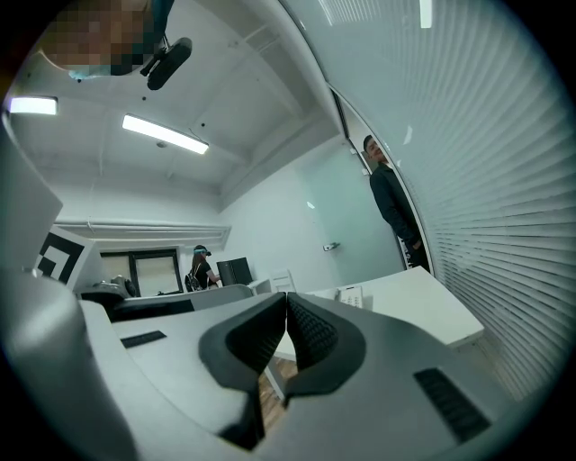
The point at (x=255, y=232) is at a depth of 2.47 m.
Measured from the camera, the point at (x=324, y=288) is 1.78 m away.
The point at (x=256, y=211) appears at a camera distance of 2.48 m.
Looking through the camera, the point at (x=203, y=218) is about 2.78 m away.
The actual distance between the point at (x=389, y=257) and the point at (x=358, y=276) is close to 0.44 m.
